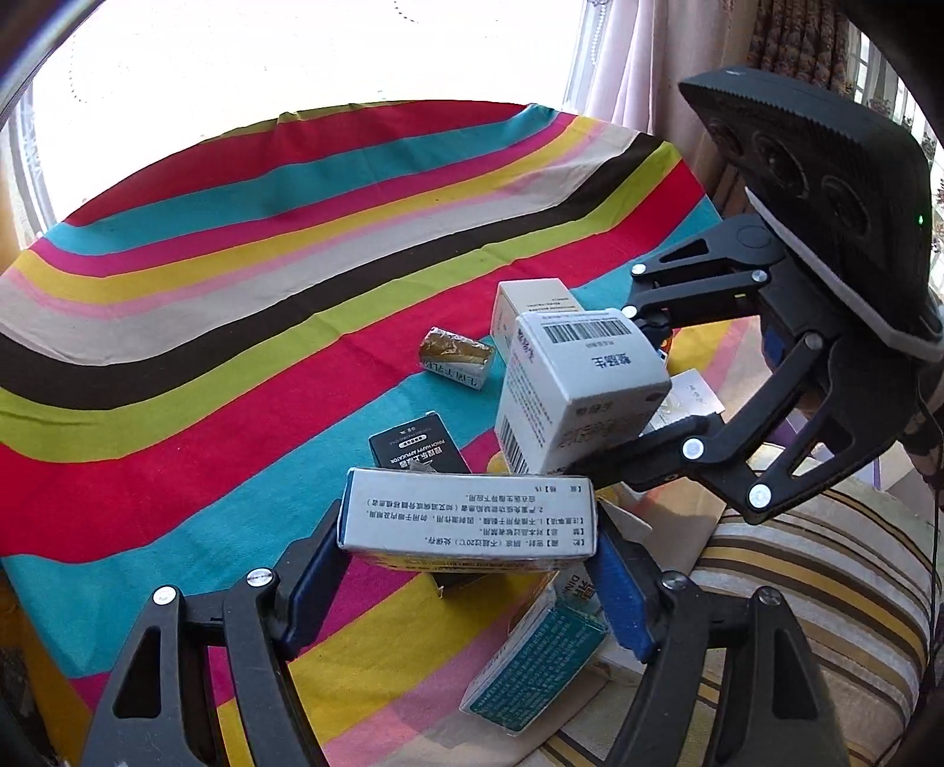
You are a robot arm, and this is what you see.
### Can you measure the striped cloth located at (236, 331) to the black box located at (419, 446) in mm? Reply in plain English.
Straight-line distance, the striped cloth located at (236, 331) to the black box located at (419, 446): 209 millimetres.

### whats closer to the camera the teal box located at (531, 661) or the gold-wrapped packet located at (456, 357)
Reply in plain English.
When the teal box located at (531, 661) and the gold-wrapped packet located at (456, 357) are compared by distance to the camera, the closer is the teal box.

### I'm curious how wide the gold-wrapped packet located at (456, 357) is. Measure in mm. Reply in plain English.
To fit around the gold-wrapped packet located at (456, 357), the fingers should spread 30 millimetres.

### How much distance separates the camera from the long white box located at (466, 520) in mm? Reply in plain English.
The distance between the lens and the long white box located at (466, 520) is 97 millimetres.

